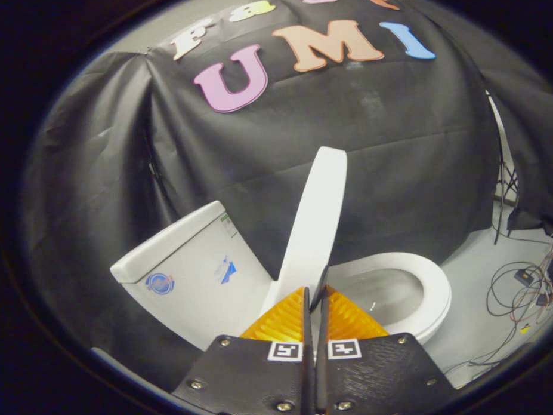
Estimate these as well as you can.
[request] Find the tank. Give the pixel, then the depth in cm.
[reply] (x=191, y=267), 34.1 cm
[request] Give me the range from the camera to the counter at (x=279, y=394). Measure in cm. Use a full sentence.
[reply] I'd need a view that shows the counter, and this one doesn't.
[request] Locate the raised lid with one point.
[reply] (x=314, y=222)
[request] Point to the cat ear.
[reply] This photo doesn't show any cat ear.
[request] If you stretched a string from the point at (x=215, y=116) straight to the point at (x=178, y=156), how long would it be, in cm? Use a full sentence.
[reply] The point at (x=178, y=156) lies at a distance from the point at (x=215, y=116) of about 24.0 cm.
